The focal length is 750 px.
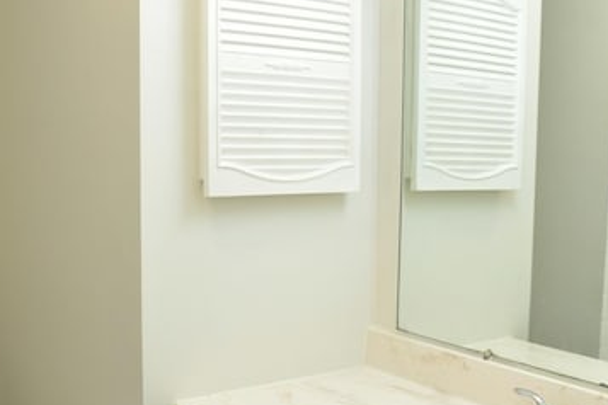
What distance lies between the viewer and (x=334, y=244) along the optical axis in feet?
6.18

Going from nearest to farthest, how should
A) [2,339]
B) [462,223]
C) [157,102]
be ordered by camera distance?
[157,102], [462,223], [2,339]

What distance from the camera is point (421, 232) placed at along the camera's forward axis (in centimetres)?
189

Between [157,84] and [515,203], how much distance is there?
2.80 ft

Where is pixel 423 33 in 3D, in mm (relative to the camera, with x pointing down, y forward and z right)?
(-409, 1868, 286)

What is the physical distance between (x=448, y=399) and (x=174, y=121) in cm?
88

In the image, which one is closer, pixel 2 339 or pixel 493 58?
pixel 493 58

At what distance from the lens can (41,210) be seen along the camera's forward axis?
2.12 meters

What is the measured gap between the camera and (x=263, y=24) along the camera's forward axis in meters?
1.66

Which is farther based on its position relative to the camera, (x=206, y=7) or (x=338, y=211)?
(x=338, y=211)

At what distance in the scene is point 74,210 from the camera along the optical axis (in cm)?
190

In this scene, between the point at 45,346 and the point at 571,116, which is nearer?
the point at 571,116

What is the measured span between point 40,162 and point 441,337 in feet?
4.02

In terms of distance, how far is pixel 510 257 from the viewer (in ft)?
5.77

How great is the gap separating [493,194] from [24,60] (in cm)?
143

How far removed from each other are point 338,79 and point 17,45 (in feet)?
3.63

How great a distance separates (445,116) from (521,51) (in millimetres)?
231

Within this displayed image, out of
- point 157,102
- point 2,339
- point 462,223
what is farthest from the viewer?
point 2,339

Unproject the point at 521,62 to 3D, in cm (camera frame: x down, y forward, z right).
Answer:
(-31, 173, 48)

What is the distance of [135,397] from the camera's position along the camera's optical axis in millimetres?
1609

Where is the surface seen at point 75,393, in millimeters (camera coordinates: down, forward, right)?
(515, 1941, -614)

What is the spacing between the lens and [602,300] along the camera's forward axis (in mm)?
1577

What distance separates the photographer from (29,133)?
2.21 meters
